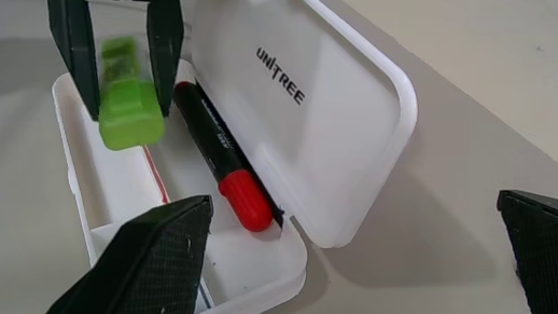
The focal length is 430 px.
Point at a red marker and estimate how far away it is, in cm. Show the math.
Location: (237, 183)
Edges: (208, 164), (236, 148)
Apparent span = √((236 - 208)² + (164 - 148)²) = 32 px
Actual span ≈ 1.7 cm
Distance = focal length × actual span / apparent span = 430 × 1.7 / 32 = 22.8 cm
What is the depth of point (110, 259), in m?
0.067
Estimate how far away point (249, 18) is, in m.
0.224
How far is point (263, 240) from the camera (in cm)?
21.1
